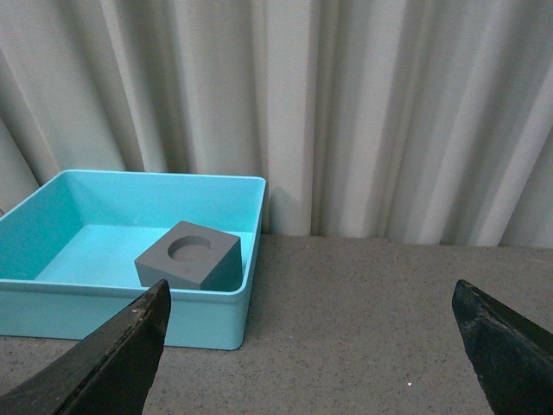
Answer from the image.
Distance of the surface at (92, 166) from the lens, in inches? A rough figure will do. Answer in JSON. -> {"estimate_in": 21}
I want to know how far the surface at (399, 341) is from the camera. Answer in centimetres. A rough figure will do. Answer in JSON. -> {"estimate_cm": 40}
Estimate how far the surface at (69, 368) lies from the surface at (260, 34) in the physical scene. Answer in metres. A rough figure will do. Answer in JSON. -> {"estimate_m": 0.45}
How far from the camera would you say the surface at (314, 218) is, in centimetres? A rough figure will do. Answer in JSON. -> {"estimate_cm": 58}
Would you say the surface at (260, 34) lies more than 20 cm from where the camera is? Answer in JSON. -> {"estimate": true}
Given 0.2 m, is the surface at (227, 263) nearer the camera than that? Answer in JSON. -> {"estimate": false}
